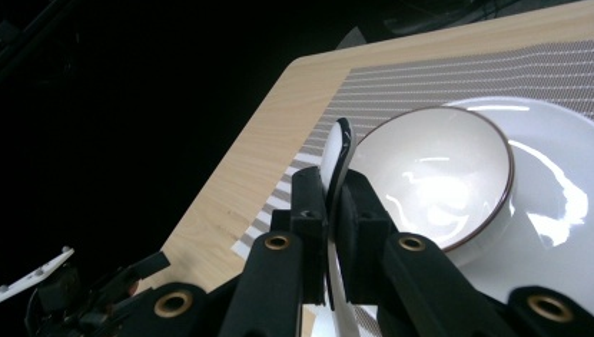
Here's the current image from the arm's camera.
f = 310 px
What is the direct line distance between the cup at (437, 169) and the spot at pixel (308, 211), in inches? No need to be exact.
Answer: 7
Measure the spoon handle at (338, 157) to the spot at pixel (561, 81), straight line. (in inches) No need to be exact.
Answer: 11
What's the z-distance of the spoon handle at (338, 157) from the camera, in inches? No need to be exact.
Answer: 4
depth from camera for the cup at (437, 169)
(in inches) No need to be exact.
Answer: 9
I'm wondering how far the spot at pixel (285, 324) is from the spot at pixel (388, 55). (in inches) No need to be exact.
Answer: 17
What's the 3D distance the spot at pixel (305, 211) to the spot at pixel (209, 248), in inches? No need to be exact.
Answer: 15
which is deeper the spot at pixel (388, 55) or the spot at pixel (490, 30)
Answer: spot at pixel (388, 55)
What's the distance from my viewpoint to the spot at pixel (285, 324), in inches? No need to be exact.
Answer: 2
